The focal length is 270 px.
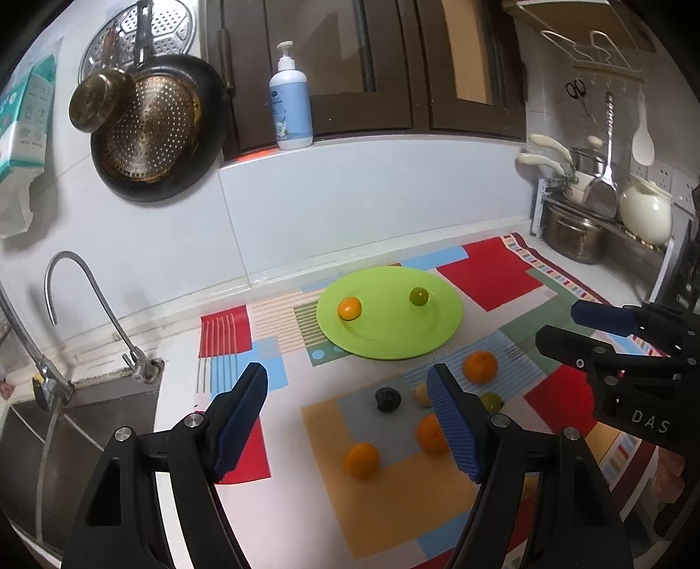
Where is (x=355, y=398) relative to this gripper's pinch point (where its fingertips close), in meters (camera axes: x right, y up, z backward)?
(0.010, -0.081, -0.163)

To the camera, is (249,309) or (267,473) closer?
(267,473)

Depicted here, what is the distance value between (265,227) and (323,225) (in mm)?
97

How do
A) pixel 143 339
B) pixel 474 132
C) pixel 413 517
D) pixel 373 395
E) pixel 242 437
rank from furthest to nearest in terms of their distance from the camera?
pixel 474 132
pixel 143 339
pixel 373 395
pixel 413 517
pixel 242 437

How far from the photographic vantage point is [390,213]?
46.7 centimetres

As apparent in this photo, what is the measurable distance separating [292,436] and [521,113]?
34.68 inches

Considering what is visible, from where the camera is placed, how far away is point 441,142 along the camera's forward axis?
1.372 feet

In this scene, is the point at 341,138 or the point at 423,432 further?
the point at 341,138

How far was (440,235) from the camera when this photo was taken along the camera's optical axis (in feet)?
1.704

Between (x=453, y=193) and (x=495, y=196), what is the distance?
13.6 centimetres

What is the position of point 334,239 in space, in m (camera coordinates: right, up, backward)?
(-0.021, 0.100, -0.459)

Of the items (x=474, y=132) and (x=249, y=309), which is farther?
(x=474, y=132)

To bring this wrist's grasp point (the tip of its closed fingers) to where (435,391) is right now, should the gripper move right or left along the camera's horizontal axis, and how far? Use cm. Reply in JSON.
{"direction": "right", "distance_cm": 3.7}

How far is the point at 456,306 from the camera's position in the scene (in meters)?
0.379

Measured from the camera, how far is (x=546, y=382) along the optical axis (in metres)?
0.259

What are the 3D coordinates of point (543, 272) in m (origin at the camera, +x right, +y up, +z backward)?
(0.418, 0.054, -0.459)

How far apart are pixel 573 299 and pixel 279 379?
0.529 meters

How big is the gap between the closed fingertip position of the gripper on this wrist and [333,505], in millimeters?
168

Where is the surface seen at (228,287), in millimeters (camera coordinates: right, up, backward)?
(-206, 16, -434)

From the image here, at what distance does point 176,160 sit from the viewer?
0.268 metres

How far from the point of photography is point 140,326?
0.391 m

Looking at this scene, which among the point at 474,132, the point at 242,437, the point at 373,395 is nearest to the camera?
the point at 242,437

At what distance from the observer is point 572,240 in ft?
1.535

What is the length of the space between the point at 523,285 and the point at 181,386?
0.605 meters

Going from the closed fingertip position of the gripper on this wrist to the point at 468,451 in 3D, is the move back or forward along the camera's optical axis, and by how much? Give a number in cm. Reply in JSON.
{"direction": "back", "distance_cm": 6.4}

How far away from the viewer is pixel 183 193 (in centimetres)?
32.6

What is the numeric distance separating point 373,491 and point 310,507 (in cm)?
6.1
